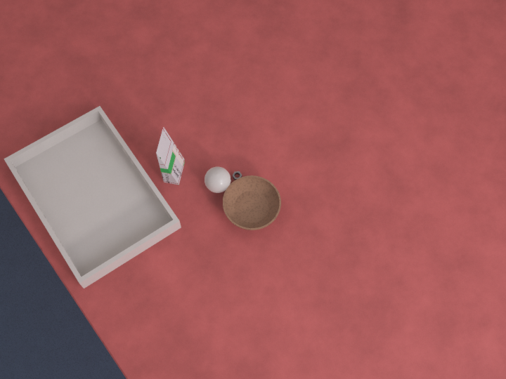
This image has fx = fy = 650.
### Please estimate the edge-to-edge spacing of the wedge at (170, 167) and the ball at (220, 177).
4 centimeters

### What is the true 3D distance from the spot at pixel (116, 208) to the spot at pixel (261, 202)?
22 centimeters

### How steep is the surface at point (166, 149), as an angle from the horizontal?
77 deg

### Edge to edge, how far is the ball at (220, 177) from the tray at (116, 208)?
6 centimeters

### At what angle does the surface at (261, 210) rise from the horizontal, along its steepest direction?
0 deg

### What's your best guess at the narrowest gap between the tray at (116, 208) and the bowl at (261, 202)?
7 centimeters

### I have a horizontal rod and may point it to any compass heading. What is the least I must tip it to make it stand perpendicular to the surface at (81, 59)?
90 deg

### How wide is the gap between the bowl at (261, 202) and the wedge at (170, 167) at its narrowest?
8 centimeters

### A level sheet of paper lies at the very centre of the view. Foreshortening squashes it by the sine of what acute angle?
67 deg

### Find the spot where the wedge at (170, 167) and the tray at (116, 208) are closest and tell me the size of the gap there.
2 centimeters

